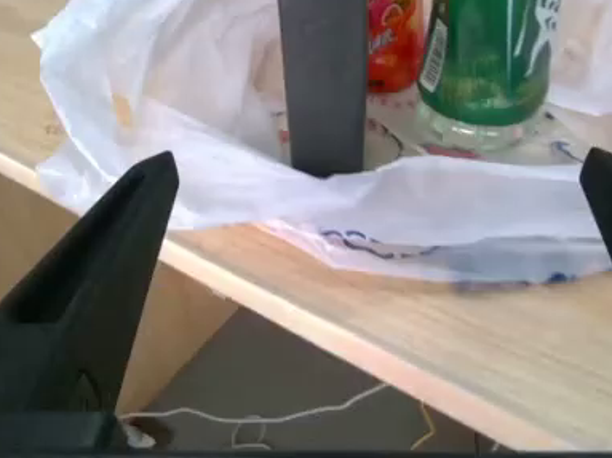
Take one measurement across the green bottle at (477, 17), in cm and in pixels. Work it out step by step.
Actual size ≈ 6.1 cm
Edge pixels: (432, 10), (555, 30)
Size in the image = √((555 - 432)² + (30 - 10)²) = 125 px
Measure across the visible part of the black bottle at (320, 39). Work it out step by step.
Actual size ≈ 3.3 cm
Edge pixels: (282, 39), (366, 39)
Size in the image = 366 - 282 = 84 px
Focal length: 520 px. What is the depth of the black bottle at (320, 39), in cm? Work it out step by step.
Depth = focal length × actual size / size in the image = 520 × 3.3 / 84 = 20.4 cm
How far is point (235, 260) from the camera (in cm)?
23.3
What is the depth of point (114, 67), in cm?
24.6
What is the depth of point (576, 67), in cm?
30.1
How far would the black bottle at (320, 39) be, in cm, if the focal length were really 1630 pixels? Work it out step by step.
Depth = focal length × actual size / size in the image = 1630 × 3.3 / 84 = 64.0 cm
